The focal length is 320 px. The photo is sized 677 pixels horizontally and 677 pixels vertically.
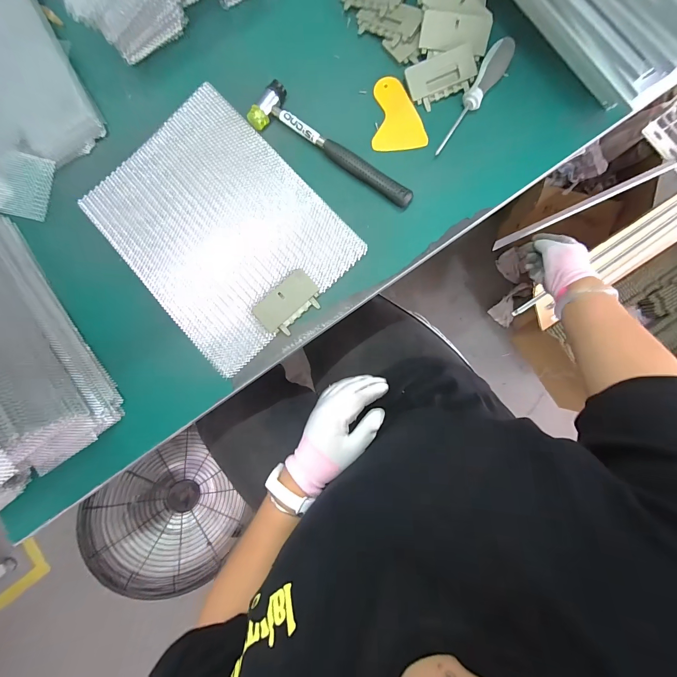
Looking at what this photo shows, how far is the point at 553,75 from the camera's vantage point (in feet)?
1.310

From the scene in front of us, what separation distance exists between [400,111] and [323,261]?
0.223m

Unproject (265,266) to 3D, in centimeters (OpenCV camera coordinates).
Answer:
(-9.6, -9.4, 41.7)

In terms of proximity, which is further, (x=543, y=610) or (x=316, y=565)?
(x=316, y=565)

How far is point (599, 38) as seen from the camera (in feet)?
1.067

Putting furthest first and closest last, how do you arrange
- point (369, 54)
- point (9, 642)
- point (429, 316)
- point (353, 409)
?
point (9, 642) → point (429, 316) → point (369, 54) → point (353, 409)

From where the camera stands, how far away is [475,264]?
3.601ft

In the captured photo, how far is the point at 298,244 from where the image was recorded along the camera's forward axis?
416 millimetres

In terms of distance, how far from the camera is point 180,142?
17.33 inches

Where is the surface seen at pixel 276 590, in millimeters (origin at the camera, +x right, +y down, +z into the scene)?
(-51, 205, 258)

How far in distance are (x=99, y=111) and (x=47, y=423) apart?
0.423 m

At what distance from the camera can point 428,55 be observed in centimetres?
41.0

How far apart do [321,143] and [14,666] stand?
7.227 feet

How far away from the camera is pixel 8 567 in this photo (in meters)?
1.162

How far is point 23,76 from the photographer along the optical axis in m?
0.474

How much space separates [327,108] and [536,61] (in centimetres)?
26.9

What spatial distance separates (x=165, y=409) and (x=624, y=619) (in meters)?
0.644

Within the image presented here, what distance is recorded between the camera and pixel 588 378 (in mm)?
410

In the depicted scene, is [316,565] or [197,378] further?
[197,378]

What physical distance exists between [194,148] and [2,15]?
39.2cm

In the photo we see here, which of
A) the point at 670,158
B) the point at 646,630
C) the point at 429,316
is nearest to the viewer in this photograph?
the point at 646,630

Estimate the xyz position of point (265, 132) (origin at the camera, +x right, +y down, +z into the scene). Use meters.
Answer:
(-0.098, -0.276, 0.425)

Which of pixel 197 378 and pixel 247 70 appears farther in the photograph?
pixel 197 378
